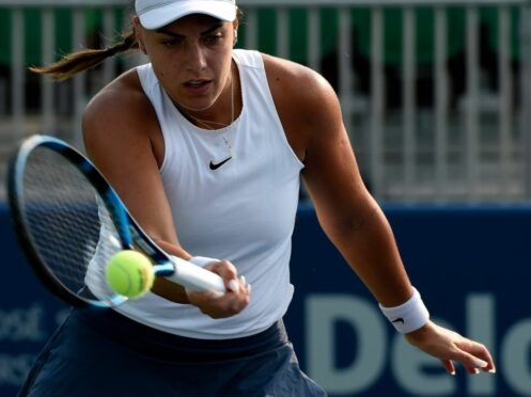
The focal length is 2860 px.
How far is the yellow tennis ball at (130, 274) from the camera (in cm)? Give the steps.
Edges: (105, 275), (155, 275)
Real size ≈ 9.6 cm
Size in pixels = 155 - 105 = 50 px
Depth = focal length · real size / size in pixels = 2860 · 9.6 / 50 = 549.1 cm
